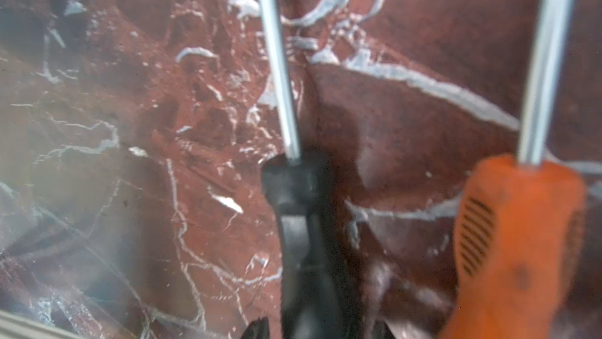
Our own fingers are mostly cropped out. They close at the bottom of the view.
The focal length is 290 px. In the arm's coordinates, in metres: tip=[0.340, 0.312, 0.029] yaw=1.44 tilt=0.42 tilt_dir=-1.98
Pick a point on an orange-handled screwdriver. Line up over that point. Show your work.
Orange-handled screwdriver: pixel (514, 256)
Going straight down, the gripper lands at: (317, 336)
Gap right in the picture ≈ 0.045 m
Gap up in the picture ≈ 0.046 m
Picture right, in the arm's axes = (cos(yaw), sin(yaw)) = (cos(1.44), sin(1.44)) = (0.130, 0.991)
Picture up, in the arm's axes = (-sin(yaw), cos(yaw)) = (-0.991, 0.130)
Move = gap right × picture right + gap up × picture up = 0.045 × (0.130, 0.991) + 0.046 × (-0.991, 0.130) = (-0.040, 0.051) m
New position = tip + move = (0.340, 0.312) + (-0.040, 0.051) = (0.300, 0.363) m
Distance to move = √((-0.040)² + 0.051²) = 0.065 m
Lined up before the move (within 0.02 m)? 0.065 ≥ 0.02, so no
